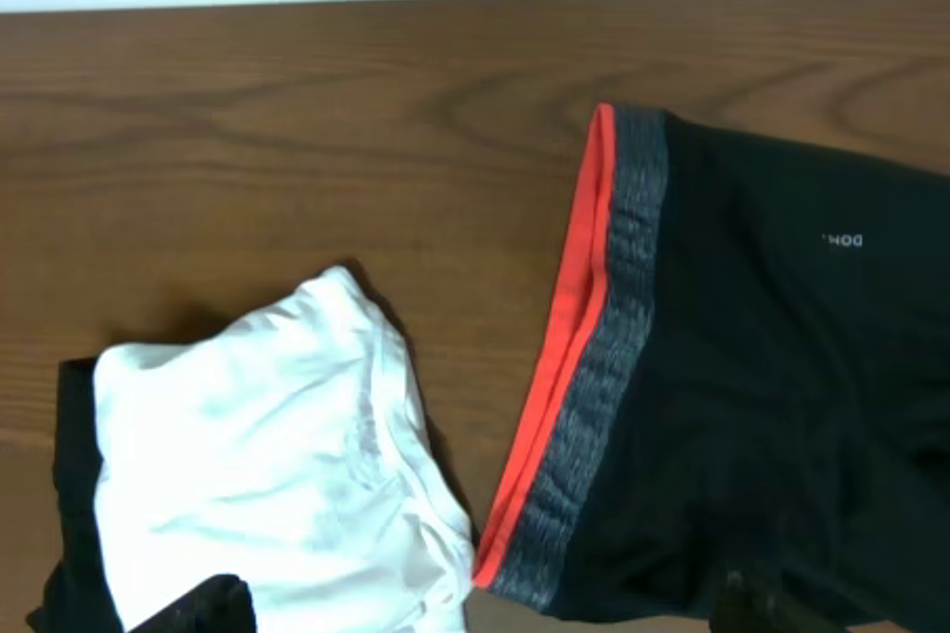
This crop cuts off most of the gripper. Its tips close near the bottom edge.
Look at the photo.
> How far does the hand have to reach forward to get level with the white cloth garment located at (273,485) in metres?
0.250 m
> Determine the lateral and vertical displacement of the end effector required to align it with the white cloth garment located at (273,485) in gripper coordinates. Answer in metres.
Left by 0.121 m, down by 0.161 m
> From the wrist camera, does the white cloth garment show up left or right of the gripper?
Left
